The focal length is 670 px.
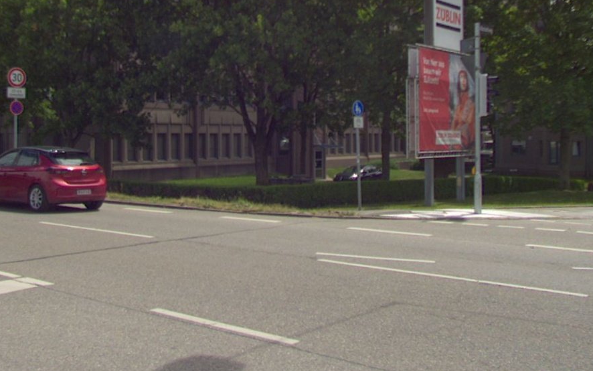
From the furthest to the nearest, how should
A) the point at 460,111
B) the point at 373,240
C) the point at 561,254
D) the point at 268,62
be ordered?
the point at 268,62, the point at 460,111, the point at 373,240, the point at 561,254

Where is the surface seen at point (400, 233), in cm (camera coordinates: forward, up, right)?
(1168, -77, 171)

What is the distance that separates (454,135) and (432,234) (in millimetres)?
10479

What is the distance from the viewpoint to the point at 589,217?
16.4 m

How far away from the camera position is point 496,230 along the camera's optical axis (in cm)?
1277

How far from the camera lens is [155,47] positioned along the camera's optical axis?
25.5m

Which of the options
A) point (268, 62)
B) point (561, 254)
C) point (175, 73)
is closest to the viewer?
point (561, 254)

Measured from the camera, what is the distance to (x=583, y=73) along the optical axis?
85.4ft

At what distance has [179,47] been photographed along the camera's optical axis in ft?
84.4

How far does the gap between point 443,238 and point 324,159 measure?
40768 mm

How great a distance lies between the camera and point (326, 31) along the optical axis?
2391 cm

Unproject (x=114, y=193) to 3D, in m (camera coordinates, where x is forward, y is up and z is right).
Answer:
(13.98, -0.17, -3.90)

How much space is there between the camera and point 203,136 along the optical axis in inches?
1767

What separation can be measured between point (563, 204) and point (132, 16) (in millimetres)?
16685

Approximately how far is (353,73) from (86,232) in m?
14.8

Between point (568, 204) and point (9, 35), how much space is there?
21.8 m

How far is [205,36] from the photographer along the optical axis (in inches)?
911

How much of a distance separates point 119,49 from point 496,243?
18.5 metres

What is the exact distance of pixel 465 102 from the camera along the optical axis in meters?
22.2

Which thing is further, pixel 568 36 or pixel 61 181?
pixel 568 36

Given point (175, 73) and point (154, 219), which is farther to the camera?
point (175, 73)

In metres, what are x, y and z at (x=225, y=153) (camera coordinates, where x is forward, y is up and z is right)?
(46.79, 2.23, -5.09)

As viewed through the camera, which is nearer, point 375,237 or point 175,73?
point 375,237
